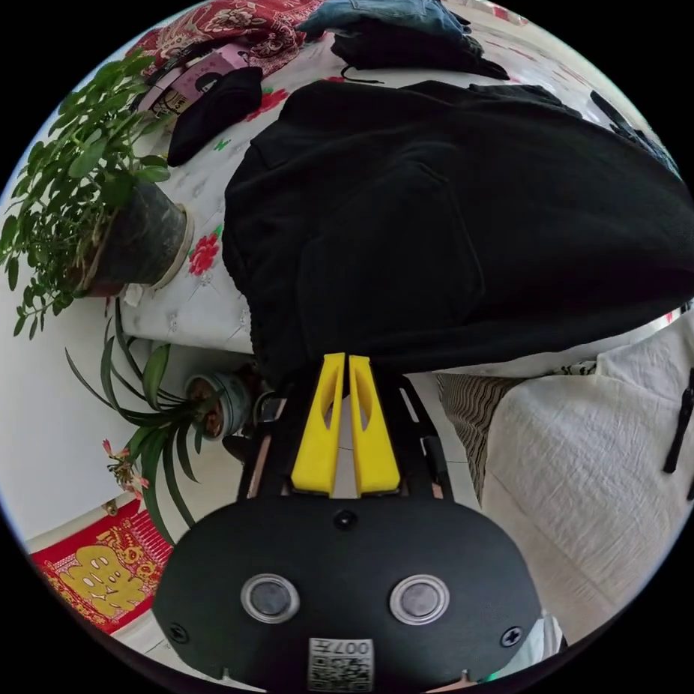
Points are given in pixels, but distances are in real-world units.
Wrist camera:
[INFO] Distance (pixel 198,205, pixel 423,471): 54.5 cm
[INFO] camera-to-flowered bed at 190,290 distance: 31.0 cm
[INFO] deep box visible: No
[INFO] smaller long-leaved plant position in the image: 183,410
